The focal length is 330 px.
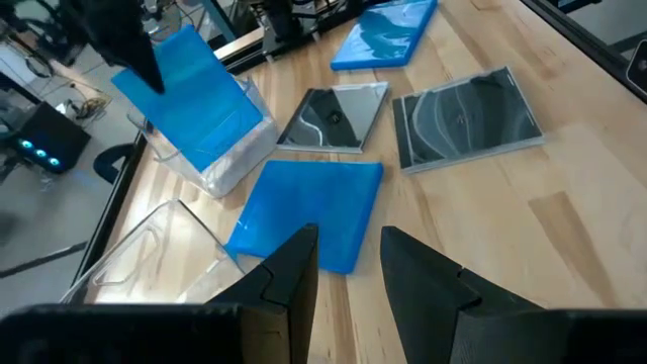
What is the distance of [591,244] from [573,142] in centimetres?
10.7

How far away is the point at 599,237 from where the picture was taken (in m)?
0.255

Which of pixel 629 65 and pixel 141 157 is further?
pixel 141 157

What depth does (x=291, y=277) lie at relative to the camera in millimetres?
68

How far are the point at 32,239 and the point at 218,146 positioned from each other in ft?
10.255

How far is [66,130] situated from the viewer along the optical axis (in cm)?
321.0

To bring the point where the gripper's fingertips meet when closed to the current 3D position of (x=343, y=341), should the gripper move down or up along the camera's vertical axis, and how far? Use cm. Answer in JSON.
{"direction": "down", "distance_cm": 12.0}

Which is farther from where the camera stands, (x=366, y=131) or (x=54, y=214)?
(x=54, y=214)

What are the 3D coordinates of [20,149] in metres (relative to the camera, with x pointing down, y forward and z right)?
(-0.328, 2.913, -2.744)

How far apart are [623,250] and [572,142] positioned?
112 millimetres

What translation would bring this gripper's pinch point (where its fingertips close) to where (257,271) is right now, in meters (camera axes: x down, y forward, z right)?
(0.000, -0.038, -0.025)

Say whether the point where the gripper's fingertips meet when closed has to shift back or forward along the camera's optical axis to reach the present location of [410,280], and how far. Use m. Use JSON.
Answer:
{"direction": "back", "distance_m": 0.030}

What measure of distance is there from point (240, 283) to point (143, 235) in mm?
527

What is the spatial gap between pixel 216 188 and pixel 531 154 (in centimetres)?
39.3

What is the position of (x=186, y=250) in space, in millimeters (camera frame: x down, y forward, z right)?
(89, 451, -193)

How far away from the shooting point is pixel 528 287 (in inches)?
10.06

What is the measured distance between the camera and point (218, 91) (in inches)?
15.70

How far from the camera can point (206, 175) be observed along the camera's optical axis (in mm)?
459

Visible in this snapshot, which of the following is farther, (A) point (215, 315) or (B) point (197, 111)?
(B) point (197, 111)

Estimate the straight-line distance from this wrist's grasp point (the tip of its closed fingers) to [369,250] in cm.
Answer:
23.2

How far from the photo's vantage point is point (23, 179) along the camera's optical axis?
3.324 metres

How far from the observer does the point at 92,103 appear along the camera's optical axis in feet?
12.735

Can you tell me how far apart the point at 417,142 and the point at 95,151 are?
3636mm

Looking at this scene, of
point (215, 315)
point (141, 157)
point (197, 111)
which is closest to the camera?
point (215, 315)

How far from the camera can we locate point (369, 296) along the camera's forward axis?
305 mm

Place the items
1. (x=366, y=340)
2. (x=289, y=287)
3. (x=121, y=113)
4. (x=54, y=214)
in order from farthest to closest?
(x=121, y=113) > (x=54, y=214) > (x=366, y=340) > (x=289, y=287)

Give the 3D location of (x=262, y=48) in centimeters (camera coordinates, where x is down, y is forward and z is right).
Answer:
(-30.9, 73.3, -14.3)
